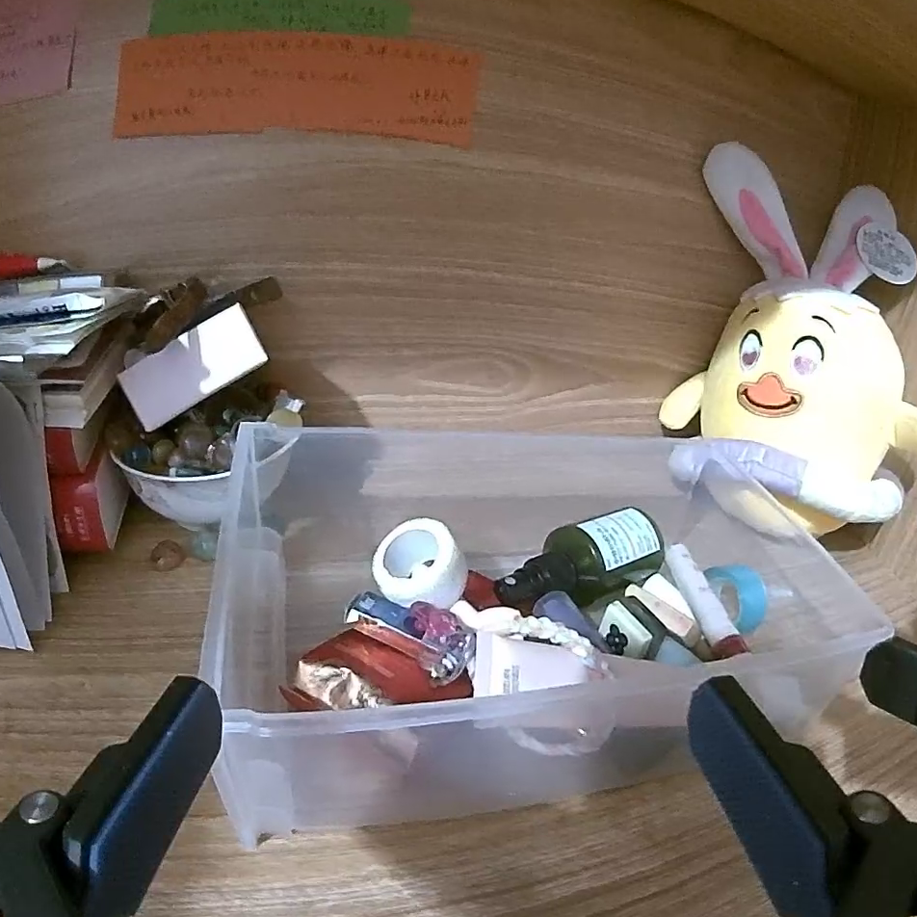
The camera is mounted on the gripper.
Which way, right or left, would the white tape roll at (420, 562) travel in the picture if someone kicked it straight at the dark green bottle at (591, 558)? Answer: right
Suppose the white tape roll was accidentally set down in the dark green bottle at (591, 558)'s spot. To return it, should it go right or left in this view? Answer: left
